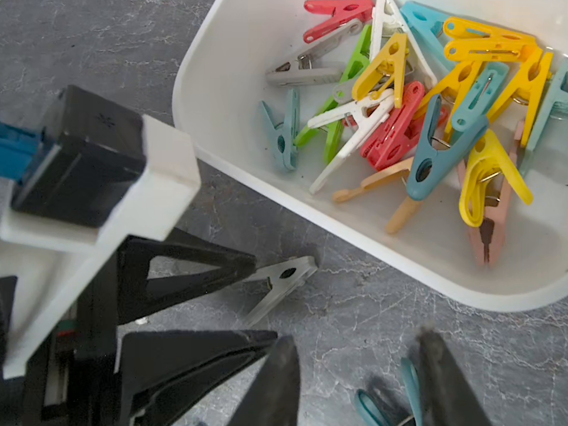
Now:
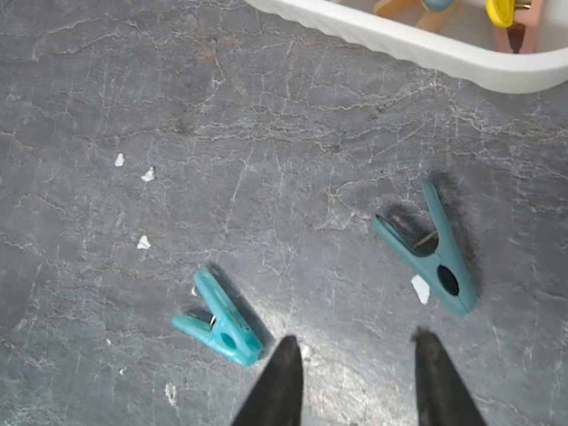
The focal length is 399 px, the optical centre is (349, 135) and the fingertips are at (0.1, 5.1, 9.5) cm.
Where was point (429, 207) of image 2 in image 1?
[407, 388]
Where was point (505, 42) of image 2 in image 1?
[477, 237]
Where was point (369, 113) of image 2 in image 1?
[354, 279]
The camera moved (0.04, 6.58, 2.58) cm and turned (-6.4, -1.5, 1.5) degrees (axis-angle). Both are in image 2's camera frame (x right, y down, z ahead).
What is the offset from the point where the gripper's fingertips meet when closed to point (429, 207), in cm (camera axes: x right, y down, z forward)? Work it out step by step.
In image 1: (407, 388)
Lens distortion: small, but non-square pixels can throw off triangulation
Estimated depth ≈ 18.7 cm
Right of the camera ≈ 3.8 cm
Down from the camera ≈ 3.1 cm
Offset = (right, down, depth) - fingertips = (3.8, 3.1, 18.7) - (0.1, 5.1, 9.5) = (3.7, -2.0, 9.2) cm
Between the fingers? no
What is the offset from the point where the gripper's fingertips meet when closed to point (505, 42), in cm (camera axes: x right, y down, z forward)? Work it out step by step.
In image 1: (477, 237)
Lens distortion: small, but non-square pixels can throw off triangulation
Estimated depth ≈ 19.1 cm
Right of the camera ≈ 7.5 cm
Down from the camera ≈ -4.2 cm
Offset = (right, down, depth) - fingertips = (7.5, -4.2, 19.1) - (0.1, 5.1, 9.5) = (7.4, -9.3, 9.6) cm
Between the fingers? no
